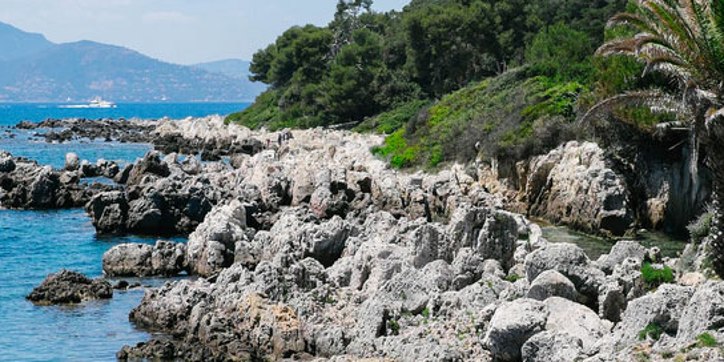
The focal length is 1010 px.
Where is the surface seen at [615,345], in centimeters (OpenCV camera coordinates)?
(483, 313, 1905)

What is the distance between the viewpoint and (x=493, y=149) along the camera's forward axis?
50249 mm

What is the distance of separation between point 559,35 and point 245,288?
4574 cm

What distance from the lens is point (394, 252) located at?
90.8 feet

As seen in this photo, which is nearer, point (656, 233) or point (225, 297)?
point (225, 297)

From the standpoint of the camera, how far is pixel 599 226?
39.3m

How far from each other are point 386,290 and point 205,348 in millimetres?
4893

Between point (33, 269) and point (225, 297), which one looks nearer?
point (225, 297)

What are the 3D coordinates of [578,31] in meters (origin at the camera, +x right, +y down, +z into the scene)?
(15.01, -10.39, 69.19)

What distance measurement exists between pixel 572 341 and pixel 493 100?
147 feet

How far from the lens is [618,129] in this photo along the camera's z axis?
4149 cm

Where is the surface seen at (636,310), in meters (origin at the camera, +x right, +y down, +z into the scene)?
(5.53, 2.61, 20.07)

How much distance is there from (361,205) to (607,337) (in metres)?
28.5

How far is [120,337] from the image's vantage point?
1131 inches

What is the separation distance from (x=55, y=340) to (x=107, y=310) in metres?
3.44

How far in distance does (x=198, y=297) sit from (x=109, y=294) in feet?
20.4

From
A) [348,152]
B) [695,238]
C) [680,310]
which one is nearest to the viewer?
[680,310]

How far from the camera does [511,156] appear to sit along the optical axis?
48540mm

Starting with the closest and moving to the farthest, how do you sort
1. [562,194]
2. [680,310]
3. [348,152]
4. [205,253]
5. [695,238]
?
[680,310]
[695,238]
[205,253]
[562,194]
[348,152]

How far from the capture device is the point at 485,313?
2203 centimetres

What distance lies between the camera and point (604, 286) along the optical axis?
21.9 metres

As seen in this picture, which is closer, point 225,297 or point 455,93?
point 225,297

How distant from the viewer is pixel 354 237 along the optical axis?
101 ft
